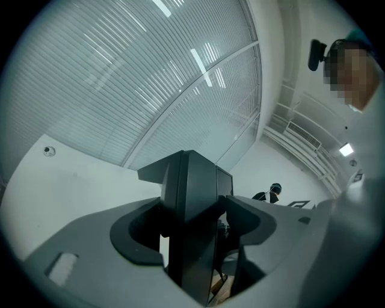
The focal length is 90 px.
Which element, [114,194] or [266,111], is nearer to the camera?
[114,194]

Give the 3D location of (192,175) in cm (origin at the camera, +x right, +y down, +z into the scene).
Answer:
(-0.1, 2.3, 9.5)

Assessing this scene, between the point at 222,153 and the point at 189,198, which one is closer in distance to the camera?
the point at 189,198

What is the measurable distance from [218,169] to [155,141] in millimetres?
580

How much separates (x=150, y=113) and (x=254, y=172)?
2421 mm

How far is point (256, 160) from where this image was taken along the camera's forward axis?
2.07m

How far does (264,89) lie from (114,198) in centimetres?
193.9

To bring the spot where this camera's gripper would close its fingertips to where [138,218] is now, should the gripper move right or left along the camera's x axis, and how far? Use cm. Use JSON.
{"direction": "left", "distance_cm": 5.4}

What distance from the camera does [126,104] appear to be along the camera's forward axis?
37.4 cm

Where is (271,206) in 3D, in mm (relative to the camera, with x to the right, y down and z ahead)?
(78, 53, 66)

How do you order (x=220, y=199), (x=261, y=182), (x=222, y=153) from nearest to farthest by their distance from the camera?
(x=220, y=199) < (x=222, y=153) < (x=261, y=182)

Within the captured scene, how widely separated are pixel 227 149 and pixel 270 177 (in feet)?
5.06

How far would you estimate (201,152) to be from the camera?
3.325ft

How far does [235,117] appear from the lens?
3.313ft

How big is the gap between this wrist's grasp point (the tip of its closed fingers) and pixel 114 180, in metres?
0.54

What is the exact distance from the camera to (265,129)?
1967 mm

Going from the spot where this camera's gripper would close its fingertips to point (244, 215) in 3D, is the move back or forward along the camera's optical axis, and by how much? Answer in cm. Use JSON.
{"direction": "back", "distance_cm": 3.5}

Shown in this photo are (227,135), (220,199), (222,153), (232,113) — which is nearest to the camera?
(220,199)

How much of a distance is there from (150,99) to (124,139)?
28.1cm

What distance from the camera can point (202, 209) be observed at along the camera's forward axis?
0.09 meters

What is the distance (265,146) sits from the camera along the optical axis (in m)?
2.10

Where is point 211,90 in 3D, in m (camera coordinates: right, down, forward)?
(0.140, -0.484, 0.608)

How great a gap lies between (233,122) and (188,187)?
44.86 inches

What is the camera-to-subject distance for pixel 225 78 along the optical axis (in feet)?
1.97

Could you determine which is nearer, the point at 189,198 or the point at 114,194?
the point at 189,198

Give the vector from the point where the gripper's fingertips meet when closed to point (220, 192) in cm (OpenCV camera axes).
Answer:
(3.0, 0.0, 0.8)

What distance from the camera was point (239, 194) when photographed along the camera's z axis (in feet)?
6.32
